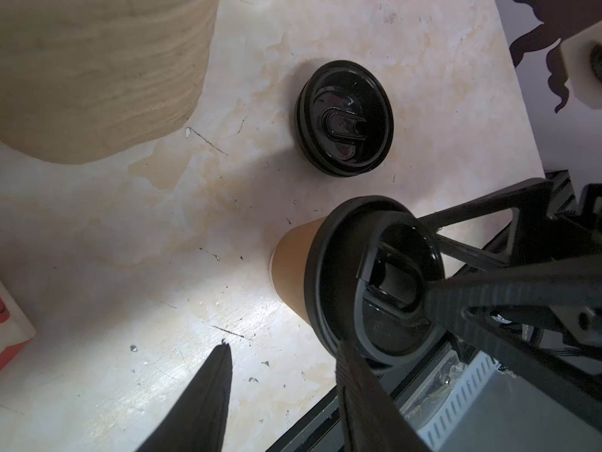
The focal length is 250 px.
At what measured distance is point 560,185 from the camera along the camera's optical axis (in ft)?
1.625

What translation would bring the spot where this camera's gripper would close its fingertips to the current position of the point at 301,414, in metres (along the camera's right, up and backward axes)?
(0.007, -0.102, -0.124)

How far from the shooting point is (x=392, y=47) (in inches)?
11.67

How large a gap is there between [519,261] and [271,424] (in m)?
0.213

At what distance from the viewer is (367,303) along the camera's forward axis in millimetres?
124

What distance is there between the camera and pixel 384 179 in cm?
28.0

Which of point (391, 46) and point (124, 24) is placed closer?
point (124, 24)

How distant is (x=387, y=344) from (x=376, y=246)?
0.151ft

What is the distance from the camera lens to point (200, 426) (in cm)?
6.4

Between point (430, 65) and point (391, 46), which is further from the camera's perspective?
point (430, 65)

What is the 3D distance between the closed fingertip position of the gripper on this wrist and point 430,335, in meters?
0.086

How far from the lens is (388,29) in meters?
0.295

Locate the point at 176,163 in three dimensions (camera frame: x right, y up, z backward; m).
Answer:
(-0.092, 0.043, -0.177)

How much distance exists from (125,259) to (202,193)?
6.6 cm

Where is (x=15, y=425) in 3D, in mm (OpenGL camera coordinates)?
(-159, -104, -132)

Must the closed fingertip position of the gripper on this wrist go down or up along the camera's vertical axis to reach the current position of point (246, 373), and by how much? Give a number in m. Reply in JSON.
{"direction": "down", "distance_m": 0.060}

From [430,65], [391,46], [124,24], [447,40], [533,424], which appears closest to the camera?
[124,24]

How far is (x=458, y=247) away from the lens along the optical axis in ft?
0.622

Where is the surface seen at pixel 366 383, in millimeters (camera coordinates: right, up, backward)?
(18, -42, -76)

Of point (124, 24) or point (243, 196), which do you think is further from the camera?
point (243, 196)

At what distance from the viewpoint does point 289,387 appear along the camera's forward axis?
216 mm

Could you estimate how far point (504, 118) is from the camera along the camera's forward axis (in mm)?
411

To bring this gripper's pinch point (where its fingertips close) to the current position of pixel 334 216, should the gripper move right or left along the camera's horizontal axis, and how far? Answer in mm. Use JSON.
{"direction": "right", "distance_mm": 25}

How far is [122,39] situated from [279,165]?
0.517 feet

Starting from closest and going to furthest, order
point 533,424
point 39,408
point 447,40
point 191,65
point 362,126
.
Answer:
point 191,65, point 39,408, point 362,126, point 447,40, point 533,424

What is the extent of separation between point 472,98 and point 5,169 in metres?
0.495
